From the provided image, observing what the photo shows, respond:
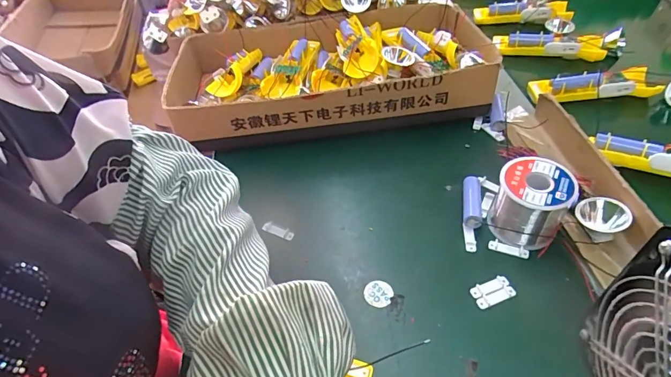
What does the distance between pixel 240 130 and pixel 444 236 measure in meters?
0.277

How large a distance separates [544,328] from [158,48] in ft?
2.178

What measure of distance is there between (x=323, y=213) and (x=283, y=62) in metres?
0.239

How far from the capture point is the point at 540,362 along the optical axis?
0.328 meters

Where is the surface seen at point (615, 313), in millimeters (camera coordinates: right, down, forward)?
(192, 85, 277)

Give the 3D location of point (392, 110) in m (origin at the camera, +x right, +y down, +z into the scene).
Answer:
(0.071, -0.098, 0.509)

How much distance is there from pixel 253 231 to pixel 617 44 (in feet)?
2.137

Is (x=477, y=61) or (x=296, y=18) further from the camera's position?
(x=296, y=18)

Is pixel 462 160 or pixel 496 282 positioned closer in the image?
pixel 496 282

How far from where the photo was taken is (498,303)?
36.2 centimetres

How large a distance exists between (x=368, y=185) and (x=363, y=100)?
10.4cm

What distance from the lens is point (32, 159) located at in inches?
8.63

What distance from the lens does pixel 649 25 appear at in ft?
2.830

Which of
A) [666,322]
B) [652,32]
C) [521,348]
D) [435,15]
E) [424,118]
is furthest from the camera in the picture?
[652,32]

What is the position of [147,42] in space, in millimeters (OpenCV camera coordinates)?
(-304, -237, 655)

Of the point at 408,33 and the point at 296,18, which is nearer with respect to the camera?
the point at 408,33

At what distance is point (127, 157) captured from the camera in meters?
0.263

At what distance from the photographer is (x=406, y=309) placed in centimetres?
36.7

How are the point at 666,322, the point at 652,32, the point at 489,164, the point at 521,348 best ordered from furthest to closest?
the point at 652,32, the point at 489,164, the point at 521,348, the point at 666,322

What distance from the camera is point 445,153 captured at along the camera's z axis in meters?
0.503

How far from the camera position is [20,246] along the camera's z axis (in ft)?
0.612

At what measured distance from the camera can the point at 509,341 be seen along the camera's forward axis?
0.342 metres

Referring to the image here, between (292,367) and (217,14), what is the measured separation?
0.565m
